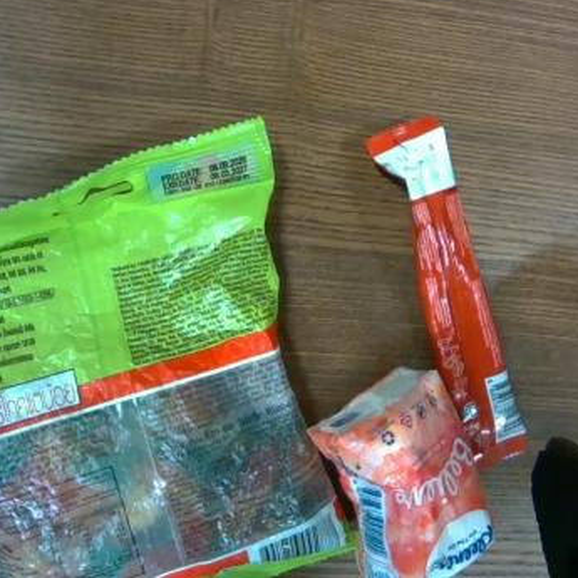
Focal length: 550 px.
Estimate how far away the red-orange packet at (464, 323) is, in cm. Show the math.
Actual span ≈ 15.2 cm
Edge pixels: (401, 124), (507, 456)
Span in the image = sqrt((507 - 401)^2 + (456 - 124)^2) = 349 px
Depth = focal length * actual span / span in the image = 550 * 15.2 / 349 = 24.0 cm
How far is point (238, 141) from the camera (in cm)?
19.5
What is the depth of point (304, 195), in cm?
22.8
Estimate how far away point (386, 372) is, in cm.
23.5
